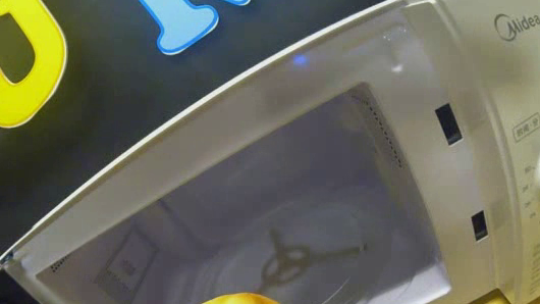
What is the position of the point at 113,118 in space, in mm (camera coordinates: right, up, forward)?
(-261, 73, 523)

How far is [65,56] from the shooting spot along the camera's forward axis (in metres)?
0.489

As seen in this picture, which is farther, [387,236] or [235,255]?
[235,255]

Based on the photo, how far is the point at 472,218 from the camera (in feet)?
0.545

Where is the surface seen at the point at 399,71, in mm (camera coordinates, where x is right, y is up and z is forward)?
(57, 42, 136)

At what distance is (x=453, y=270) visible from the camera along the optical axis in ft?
0.597

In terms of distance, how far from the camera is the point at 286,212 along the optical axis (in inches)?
15.46

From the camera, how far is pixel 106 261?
25.6 centimetres

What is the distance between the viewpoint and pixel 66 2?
1.513ft

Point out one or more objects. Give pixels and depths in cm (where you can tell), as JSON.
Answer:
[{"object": "glass turntable", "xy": [310, 265]}, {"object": "white microwave", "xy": [493, 122], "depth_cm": 13.1}]

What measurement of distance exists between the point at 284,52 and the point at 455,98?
82 millimetres

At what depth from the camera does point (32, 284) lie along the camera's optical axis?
166mm

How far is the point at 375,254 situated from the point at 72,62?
56.5cm

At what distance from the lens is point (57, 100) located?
1.665ft

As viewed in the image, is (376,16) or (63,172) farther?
(63,172)

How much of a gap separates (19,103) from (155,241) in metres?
0.440

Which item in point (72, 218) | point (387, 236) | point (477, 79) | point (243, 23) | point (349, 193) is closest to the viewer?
point (477, 79)

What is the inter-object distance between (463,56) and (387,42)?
3.5 cm
